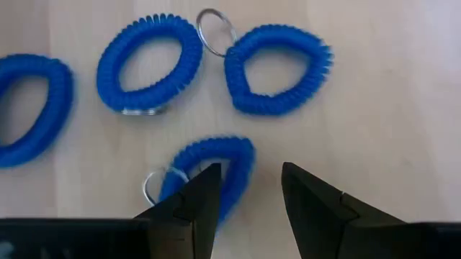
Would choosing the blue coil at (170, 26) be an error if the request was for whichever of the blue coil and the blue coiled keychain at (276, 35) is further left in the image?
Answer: no
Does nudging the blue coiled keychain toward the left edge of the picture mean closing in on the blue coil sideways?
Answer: yes
